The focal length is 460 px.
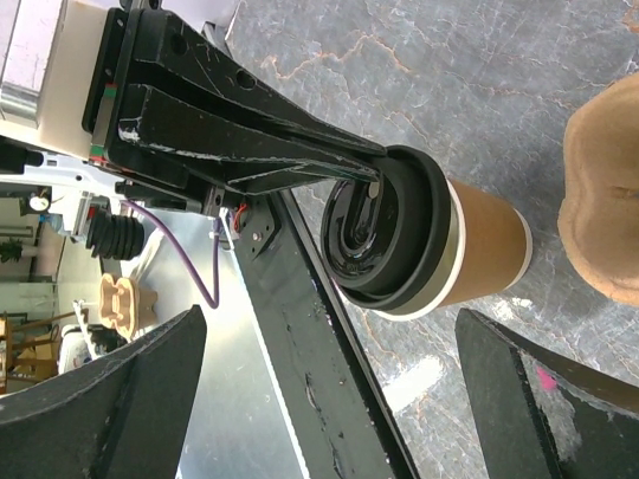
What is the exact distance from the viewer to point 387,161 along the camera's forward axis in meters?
0.233

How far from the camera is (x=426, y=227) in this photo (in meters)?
0.218

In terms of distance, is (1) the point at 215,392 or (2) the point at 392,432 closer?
(2) the point at 392,432

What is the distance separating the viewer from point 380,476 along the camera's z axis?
378mm

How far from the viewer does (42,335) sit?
15.381 feet

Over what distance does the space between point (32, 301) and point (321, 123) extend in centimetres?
523.6

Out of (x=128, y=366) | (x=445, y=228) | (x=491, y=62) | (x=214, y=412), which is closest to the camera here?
(x=128, y=366)

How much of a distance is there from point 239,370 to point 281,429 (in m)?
0.111

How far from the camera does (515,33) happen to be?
30.5 cm

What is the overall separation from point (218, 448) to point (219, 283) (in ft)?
0.741

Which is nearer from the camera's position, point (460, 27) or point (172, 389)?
point (172, 389)

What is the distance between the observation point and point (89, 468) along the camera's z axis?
80 mm

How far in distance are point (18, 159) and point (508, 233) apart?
0.285 m

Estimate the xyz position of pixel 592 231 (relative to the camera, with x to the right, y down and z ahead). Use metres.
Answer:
(0.134, -0.004, 0.222)

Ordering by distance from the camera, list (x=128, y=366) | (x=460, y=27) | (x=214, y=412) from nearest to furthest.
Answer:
(x=128, y=366), (x=460, y=27), (x=214, y=412)

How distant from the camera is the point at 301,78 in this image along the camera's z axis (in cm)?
51.0

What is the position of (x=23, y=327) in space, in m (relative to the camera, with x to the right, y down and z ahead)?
(-2.917, 0.864, 4.599)

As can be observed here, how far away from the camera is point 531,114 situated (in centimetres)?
29.1

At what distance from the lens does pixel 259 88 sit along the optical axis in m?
0.208

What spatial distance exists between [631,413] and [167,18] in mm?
186

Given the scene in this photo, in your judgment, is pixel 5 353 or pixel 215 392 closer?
pixel 215 392

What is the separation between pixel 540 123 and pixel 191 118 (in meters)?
0.215

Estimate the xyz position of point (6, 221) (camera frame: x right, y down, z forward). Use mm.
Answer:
(-2932, -164, 4420)
